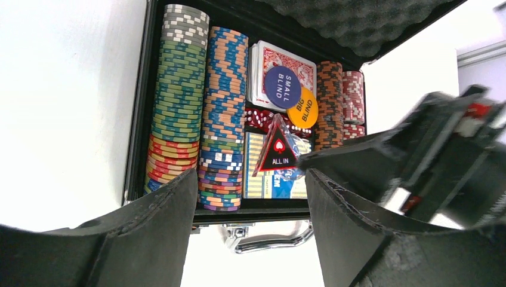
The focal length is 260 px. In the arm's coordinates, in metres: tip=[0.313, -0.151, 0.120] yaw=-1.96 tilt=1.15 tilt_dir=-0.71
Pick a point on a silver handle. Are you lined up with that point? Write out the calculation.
Silver handle: pixel (262, 242)
Where the gripper would land if lowered vertically: (183, 180)
Offset right in the image ≈ 0.090 m
Offset up in the image ≈ -0.066 m
Image right, in the arm's axes = (cos(yaw), sin(yaw)) = (cos(-1.96), sin(-1.96)) = (-0.379, -0.925)
Image up, in the arm's axes = (-sin(yaw), cos(yaw)) = (0.925, -0.379)
Move = offset right × image right + offset up × image up = 0.090 × (-0.379, -0.925) + (-0.066) × (0.925, -0.379) = (-0.095, -0.058) m
Target = tip + move = (0.313, -0.151) + (-0.095, -0.058) = (0.218, -0.209) m
Distance to move = √((-0.095)² + (-0.058)²) = 0.111 m
Lined up (within 0.02 m)? 0.111 ≥ 0.02, so no
